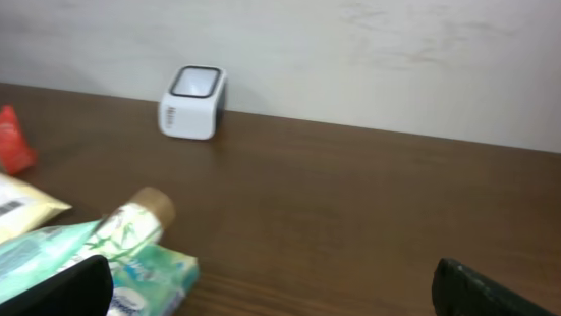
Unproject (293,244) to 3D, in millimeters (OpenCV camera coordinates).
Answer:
(14, 90, 349)

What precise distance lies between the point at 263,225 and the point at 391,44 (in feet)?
1.238

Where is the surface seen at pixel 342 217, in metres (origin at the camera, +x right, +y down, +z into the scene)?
(0.073, 0.070, 0.394)

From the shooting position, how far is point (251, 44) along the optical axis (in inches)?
23.08

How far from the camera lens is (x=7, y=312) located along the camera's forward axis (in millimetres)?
60

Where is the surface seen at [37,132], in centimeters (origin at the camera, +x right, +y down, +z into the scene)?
(-40.1, -4.3, 52.7)

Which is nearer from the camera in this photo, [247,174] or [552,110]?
[247,174]

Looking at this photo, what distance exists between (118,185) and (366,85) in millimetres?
429

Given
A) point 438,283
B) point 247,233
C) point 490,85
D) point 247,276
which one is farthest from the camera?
point 490,85

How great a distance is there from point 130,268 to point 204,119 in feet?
0.966

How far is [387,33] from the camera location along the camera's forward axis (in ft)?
1.776

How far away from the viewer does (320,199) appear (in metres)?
0.421

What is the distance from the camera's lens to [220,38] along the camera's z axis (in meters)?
0.590

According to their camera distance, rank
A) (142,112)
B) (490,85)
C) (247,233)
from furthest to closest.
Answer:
(142,112) → (490,85) → (247,233)

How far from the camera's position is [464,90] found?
0.563 metres

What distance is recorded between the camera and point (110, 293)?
0.312 feet

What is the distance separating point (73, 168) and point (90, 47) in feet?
1.062

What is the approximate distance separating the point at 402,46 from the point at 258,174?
323mm

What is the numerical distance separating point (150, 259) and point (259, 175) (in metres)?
0.209

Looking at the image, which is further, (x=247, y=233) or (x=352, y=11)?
(x=352, y=11)

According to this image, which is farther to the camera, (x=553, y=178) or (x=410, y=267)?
(x=553, y=178)

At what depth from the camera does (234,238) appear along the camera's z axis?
0.350m

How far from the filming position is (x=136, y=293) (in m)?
0.250
